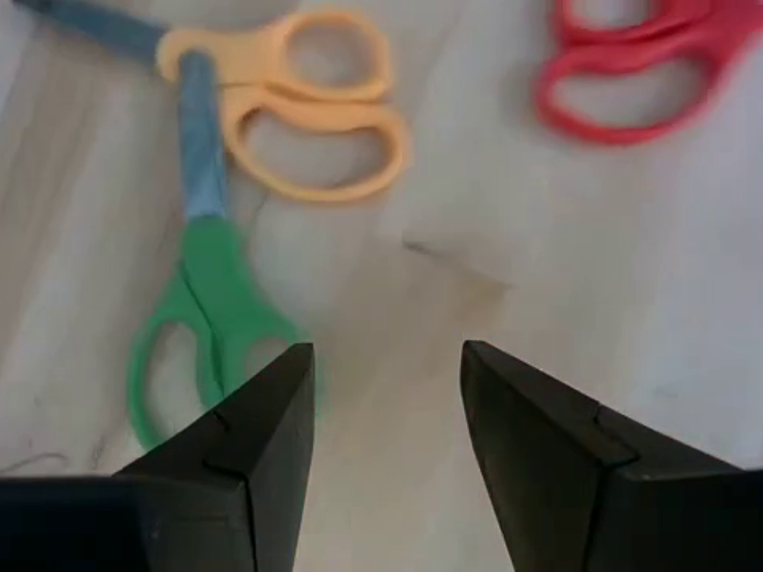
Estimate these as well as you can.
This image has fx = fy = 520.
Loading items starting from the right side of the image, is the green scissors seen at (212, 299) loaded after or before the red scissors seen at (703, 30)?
After.
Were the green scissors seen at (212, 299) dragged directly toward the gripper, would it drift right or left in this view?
Right.
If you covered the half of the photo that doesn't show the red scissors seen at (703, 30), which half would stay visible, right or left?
Right.
